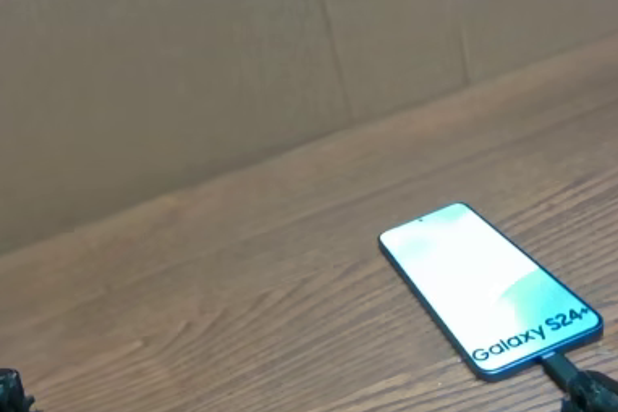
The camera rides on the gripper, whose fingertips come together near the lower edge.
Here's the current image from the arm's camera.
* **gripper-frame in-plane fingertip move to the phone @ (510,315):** Right: 13.4cm, down: 11.6cm.
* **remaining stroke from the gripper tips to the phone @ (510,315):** 18.0cm.
